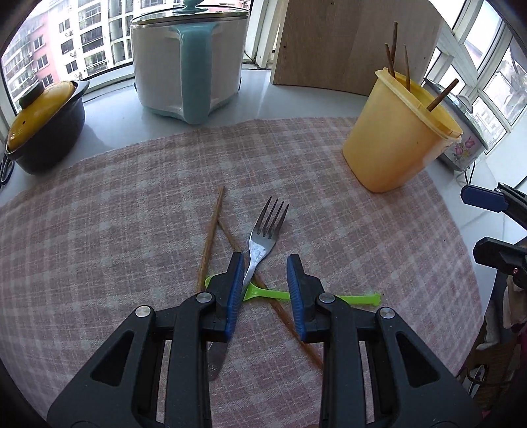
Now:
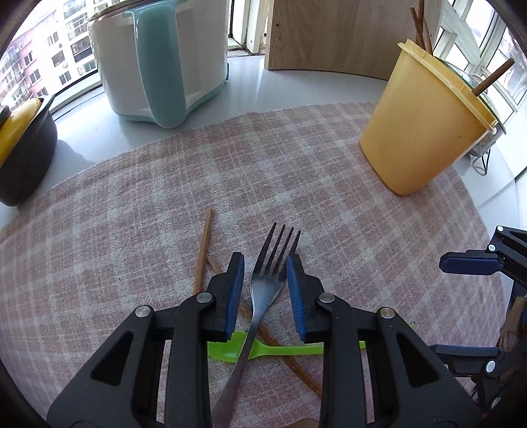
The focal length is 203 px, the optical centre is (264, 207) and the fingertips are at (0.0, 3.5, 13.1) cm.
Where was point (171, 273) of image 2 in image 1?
[188, 230]
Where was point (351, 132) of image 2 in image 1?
[336, 141]
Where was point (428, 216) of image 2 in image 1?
[398, 212]
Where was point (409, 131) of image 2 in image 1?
[378, 140]
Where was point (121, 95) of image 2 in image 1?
[153, 93]
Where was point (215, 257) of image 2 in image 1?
[224, 220]
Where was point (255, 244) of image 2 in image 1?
[255, 213]
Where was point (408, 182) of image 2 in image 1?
[379, 182]
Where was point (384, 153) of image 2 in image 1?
[360, 158]
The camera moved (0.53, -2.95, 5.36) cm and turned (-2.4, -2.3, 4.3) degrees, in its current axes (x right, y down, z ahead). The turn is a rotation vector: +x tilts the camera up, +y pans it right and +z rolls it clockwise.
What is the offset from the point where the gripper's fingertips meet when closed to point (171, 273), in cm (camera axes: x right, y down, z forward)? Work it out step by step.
Same point in image 1: (188, 230)
Lens distortion: too large to triangulate
Depth by eye ~ 13.0 cm
Right of the camera ~ -6.7 cm
Down from the camera ~ 4.8 cm
Offset = (right, down, depth) - fingertips = (-6.7, 4.8, 13.0) - (0.0, 3.5, 13.1) = (-6.7, 1.3, -0.1) cm
Would closing now pinch that exact spot? no
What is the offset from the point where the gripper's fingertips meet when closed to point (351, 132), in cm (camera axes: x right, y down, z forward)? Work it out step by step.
Same point in image 1: (336, 141)
Lens distortion: too large to triangulate
Depth by eye ~ 22.6 cm
Right of the camera ~ 11.0 cm
Down from the camera ~ -9.4 cm
Offset = (right, down, depth) - fingertips = (11.0, -9.4, 22.6) - (0.0, 3.5, 13.1) = (11.0, -12.9, 9.5) cm
Would closing now pinch that exact spot? no
